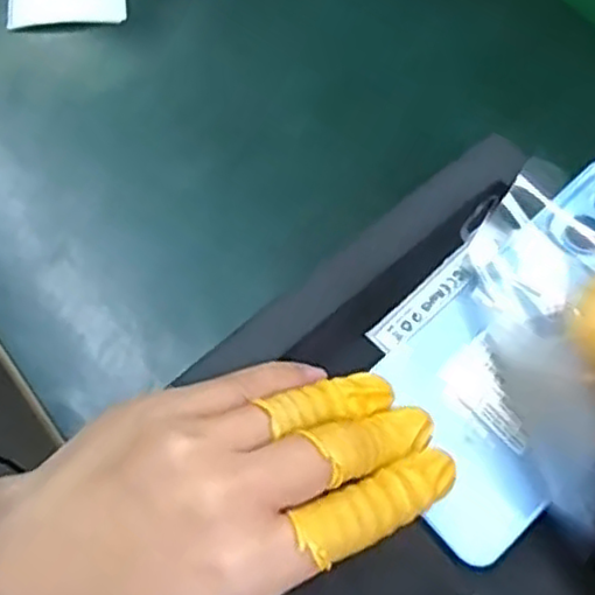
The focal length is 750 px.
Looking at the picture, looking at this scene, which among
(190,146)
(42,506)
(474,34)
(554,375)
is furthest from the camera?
(474,34)

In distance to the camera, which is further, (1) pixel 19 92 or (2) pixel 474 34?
(2) pixel 474 34

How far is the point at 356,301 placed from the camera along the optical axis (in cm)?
32.1

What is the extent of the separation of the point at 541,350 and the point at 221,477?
142 millimetres

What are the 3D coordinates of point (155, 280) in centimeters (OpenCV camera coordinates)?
(-7.1, -0.8, 37.1)

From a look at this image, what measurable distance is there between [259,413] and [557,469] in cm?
11.6

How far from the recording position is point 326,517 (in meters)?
0.265

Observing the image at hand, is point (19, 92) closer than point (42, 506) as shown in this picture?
No

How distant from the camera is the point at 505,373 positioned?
0.319m

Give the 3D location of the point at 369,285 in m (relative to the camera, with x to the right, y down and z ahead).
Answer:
(0.029, -0.006, 0.322)

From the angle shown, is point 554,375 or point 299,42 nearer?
point 554,375

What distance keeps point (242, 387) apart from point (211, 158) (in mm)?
158

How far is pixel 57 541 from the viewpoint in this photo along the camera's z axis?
246mm

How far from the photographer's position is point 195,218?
38.3cm

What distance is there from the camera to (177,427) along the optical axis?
0.856 feet

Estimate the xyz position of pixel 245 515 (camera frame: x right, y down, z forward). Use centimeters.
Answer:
(-1.8, 6.7, 25.1)

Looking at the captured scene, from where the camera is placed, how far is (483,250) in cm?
33.1

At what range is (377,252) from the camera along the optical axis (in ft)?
1.072

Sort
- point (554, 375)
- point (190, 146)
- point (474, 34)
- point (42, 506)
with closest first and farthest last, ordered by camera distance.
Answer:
point (42, 506) → point (554, 375) → point (190, 146) → point (474, 34)

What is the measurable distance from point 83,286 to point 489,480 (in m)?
0.198

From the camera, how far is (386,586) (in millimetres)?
295

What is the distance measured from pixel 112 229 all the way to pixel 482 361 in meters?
0.185

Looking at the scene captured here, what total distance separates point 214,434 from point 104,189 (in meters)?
0.175
